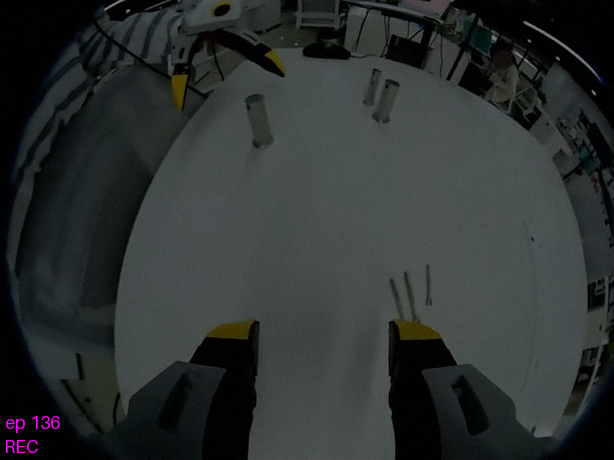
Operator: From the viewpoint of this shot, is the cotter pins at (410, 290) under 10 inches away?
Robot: Yes
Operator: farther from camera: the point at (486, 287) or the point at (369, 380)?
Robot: The point at (486, 287)
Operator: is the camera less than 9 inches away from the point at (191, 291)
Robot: Yes
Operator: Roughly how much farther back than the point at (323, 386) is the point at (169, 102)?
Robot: 3 inches
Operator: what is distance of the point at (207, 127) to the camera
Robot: 9 inches
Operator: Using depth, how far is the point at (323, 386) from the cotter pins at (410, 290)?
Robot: 4 inches
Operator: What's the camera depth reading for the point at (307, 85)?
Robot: 11 inches
